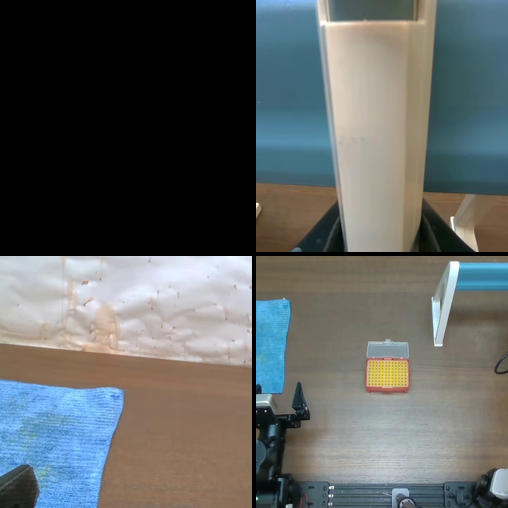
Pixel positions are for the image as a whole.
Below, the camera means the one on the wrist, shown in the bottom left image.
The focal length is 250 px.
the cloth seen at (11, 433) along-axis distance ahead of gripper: 7.7 in
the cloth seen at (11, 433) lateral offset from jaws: left: 8.1 in
